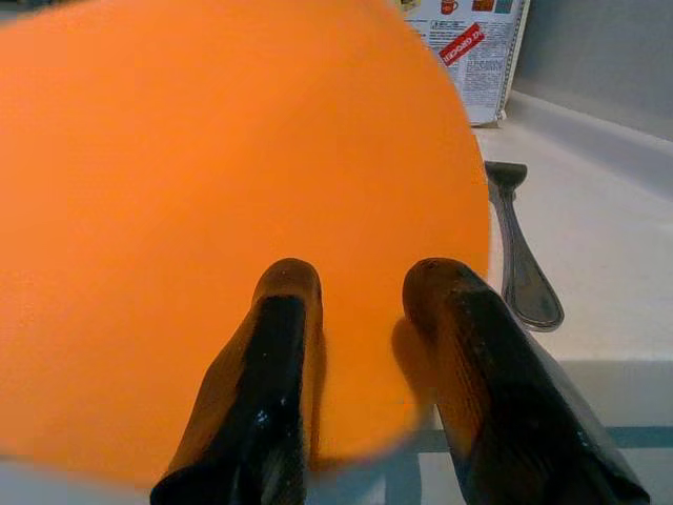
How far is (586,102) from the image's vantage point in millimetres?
383

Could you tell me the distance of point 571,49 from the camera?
40.3 cm

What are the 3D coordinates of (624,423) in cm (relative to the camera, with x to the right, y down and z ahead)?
(11.2, 6.9, 16.4)

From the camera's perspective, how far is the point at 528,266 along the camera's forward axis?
188 millimetres

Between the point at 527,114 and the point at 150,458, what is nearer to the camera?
the point at 150,458

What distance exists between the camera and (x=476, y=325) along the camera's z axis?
0.069m

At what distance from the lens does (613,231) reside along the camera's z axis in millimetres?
239

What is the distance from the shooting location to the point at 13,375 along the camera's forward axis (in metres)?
0.097

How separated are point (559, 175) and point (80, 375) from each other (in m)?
0.341

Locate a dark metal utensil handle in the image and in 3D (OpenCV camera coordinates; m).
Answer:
(517, 254), at (0.087, 0.004, 0.201)

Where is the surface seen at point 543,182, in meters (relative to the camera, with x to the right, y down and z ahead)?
(0.154, -0.048, 0.313)

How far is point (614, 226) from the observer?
245mm

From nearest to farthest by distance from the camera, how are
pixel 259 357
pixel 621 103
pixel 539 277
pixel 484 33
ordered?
1. pixel 259 357
2. pixel 539 277
3. pixel 621 103
4. pixel 484 33

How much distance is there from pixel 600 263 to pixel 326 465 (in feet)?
0.587

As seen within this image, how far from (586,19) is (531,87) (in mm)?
94

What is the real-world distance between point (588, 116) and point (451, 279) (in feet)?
1.235

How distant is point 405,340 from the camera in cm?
10.4

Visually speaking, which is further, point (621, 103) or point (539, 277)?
point (621, 103)
